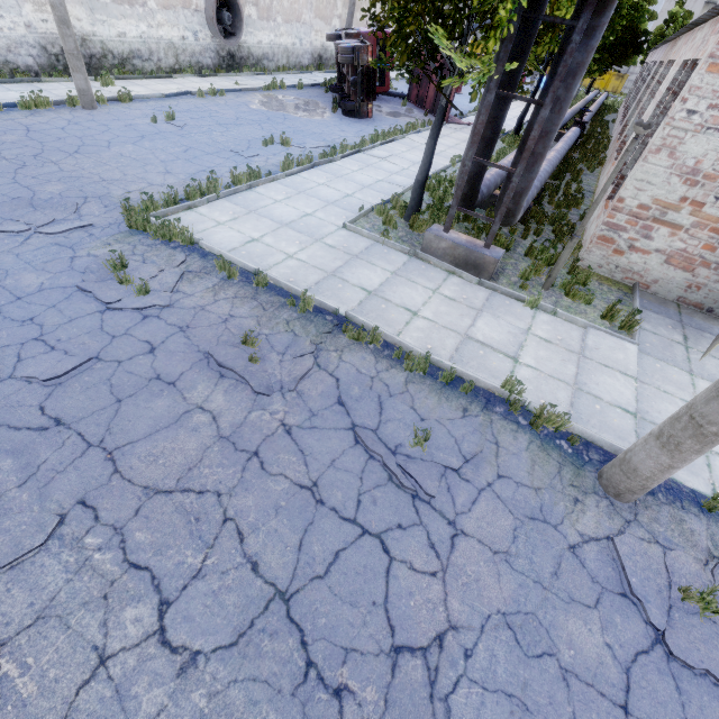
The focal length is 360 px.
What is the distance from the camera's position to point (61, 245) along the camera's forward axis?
6.76 m

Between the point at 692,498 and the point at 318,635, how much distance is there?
16.9ft

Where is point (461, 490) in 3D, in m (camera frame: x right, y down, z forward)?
(1.25, 1.61, 4.42)

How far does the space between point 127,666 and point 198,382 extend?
3025 mm

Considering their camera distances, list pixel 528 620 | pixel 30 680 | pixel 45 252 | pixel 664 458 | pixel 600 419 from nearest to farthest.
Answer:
pixel 30 680 < pixel 528 620 < pixel 664 458 < pixel 600 419 < pixel 45 252

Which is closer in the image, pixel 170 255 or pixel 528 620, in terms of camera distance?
pixel 528 620

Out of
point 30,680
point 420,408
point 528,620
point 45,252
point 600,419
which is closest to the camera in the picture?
point 30,680

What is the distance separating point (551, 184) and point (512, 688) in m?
16.6

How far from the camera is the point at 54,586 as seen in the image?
125 inches

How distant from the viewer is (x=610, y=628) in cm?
360

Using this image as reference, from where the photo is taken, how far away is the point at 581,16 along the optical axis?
5.43 metres

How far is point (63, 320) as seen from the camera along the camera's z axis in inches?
213

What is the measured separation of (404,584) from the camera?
11.8 ft

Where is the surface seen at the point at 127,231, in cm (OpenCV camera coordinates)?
(-480, -264, 743)

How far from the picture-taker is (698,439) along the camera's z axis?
12.1 ft

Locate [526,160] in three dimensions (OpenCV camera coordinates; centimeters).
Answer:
(314, -375, 677)

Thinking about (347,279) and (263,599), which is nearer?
(263,599)

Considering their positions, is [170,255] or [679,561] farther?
[170,255]

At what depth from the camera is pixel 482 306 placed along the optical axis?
7.45 m

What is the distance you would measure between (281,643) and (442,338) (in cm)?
490

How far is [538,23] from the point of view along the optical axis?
6.14 meters

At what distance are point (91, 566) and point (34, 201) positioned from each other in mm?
8158

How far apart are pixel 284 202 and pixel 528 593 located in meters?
9.61
